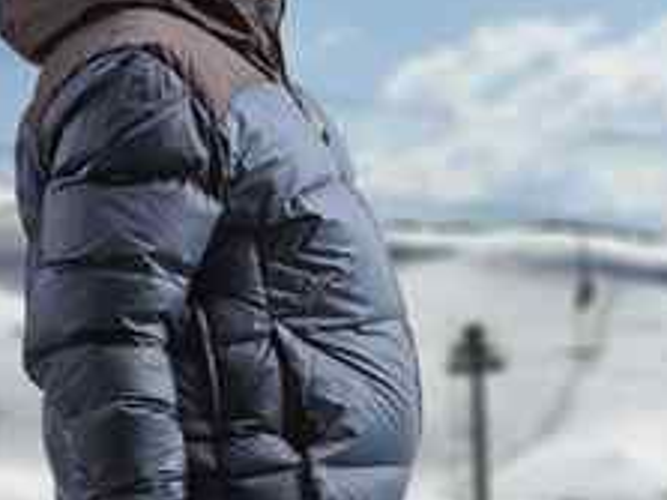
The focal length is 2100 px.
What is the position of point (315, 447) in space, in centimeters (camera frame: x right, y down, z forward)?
(-3, 37, 393)

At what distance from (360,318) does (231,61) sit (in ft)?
1.82

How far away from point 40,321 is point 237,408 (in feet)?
1.32

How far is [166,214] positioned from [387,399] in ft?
1.91

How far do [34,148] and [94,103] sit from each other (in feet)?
1.24

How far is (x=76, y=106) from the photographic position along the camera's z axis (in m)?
3.98

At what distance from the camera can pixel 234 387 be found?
153 inches

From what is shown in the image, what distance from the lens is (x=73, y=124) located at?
13.0 feet

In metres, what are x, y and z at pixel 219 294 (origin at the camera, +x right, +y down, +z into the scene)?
(-0.21, 0.08, 3.92)

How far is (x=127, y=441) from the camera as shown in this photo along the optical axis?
12.3ft

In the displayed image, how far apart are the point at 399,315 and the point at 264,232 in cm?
37

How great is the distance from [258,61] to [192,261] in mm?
546

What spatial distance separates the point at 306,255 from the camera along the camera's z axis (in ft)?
13.0

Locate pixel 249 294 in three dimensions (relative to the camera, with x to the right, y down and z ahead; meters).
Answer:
(-0.16, 0.08, 3.92)

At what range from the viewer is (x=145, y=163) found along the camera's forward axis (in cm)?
384

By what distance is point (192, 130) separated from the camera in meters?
3.87

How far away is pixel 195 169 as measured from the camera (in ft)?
12.7

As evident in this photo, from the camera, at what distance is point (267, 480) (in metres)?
3.88
